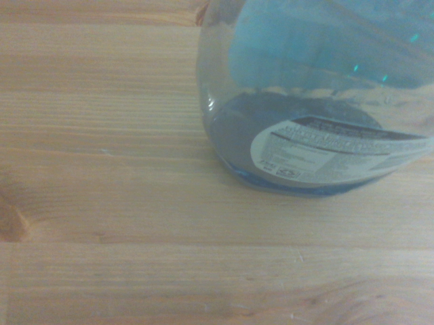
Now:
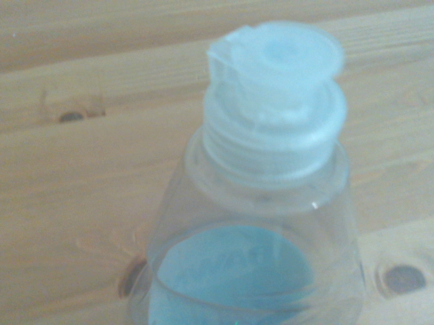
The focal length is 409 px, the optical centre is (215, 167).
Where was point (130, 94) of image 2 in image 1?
out of view
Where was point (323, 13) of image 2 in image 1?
out of view
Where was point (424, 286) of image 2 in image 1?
out of view
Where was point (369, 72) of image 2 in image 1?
out of view
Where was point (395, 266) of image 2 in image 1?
out of view
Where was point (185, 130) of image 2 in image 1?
out of view
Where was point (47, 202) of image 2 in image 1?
out of view
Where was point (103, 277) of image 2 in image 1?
[184, 9]
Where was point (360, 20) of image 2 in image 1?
out of view
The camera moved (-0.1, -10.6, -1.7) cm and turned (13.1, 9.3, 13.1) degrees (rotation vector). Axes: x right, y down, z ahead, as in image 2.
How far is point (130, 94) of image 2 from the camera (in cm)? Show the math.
Match in image 1: out of view, so can't triangulate
Depth by eye: about 35.1 cm
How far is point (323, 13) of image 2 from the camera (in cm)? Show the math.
Match in image 1: out of view, so can't triangulate
Depth by eye: about 40.3 cm
